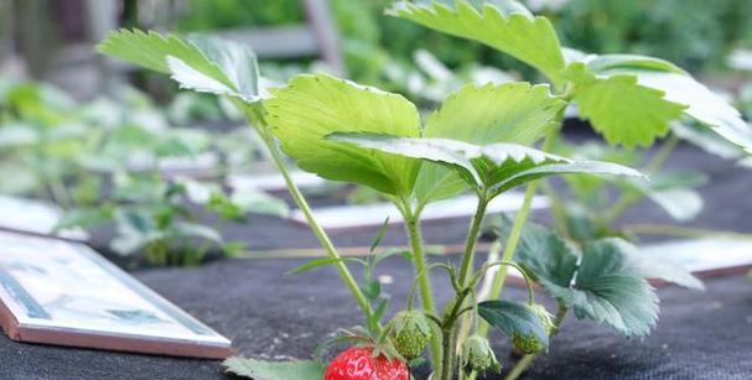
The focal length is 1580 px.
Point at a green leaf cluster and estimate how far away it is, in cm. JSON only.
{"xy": [596, 277], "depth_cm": 66.6}
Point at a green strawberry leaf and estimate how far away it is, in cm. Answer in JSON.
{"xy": [483, 160], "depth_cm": 58.3}
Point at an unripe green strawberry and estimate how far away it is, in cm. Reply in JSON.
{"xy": [410, 333], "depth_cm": 59.6}
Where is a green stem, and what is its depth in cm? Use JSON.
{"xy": [306, 207], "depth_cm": 66.5}
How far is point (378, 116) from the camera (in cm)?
59.6
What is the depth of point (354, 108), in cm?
59.3
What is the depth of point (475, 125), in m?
0.604
